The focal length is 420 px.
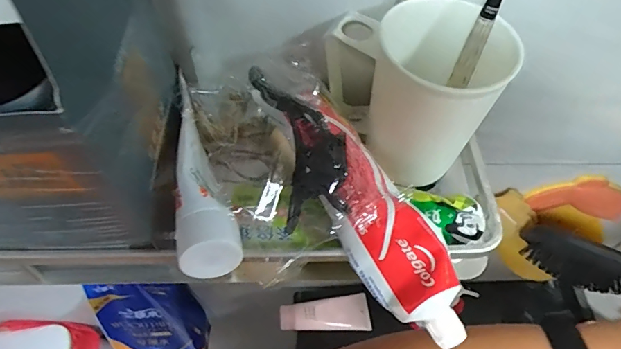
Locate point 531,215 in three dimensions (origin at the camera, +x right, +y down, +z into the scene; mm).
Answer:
(241, 44, 457)

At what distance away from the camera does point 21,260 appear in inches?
9.56

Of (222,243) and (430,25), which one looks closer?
(222,243)

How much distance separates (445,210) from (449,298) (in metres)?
0.064

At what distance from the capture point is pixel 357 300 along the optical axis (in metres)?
0.713

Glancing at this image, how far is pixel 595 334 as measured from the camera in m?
0.278

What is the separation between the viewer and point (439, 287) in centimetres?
22.3

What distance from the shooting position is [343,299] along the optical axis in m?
0.709

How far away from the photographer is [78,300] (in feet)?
3.049

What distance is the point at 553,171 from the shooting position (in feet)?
1.456

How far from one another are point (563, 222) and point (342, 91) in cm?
37.9

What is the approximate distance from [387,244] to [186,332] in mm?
682

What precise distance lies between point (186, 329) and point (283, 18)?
0.689 m

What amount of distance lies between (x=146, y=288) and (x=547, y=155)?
1.943 feet

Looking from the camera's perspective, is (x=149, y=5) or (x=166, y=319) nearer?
(x=149, y=5)

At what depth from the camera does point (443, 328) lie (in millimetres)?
227

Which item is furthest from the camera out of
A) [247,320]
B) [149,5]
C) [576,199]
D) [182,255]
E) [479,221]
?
[247,320]

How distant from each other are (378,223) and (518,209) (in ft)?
0.924

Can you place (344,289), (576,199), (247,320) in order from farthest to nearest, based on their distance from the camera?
1. (247,320)
2. (344,289)
3. (576,199)

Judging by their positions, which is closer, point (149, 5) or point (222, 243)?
point (222, 243)

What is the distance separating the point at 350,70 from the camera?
0.314 meters

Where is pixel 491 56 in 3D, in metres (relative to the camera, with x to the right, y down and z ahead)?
(0.112, -0.073, 0.260)

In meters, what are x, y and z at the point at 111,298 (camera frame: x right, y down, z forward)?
(-0.335, 0.209, 0.705)
